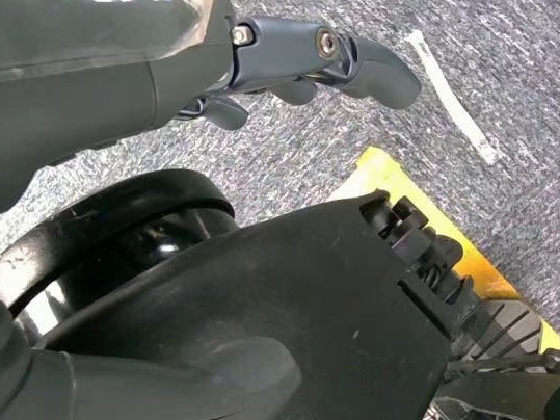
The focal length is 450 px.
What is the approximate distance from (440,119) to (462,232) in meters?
0.080

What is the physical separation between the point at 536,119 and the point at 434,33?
90mm

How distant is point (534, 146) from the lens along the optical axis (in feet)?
0.940

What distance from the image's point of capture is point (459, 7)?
299 millimetres

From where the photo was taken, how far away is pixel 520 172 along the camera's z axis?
11.39 inches

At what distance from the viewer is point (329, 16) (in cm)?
32.9

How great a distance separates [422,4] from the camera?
30.6 centimetres

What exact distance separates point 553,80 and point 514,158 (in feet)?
0.184

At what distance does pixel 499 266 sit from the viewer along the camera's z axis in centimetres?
29.4

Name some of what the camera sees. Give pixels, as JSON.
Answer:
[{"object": "yellow strip", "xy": [470, 252]}]

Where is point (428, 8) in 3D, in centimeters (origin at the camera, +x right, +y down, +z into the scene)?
(10.4, -14.1, 30.5)

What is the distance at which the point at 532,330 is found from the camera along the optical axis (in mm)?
280

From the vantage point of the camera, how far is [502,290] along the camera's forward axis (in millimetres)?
293

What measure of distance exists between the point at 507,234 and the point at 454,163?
59 millimetres

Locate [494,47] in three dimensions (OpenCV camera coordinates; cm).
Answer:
(14.5, -11.0, 29.3)
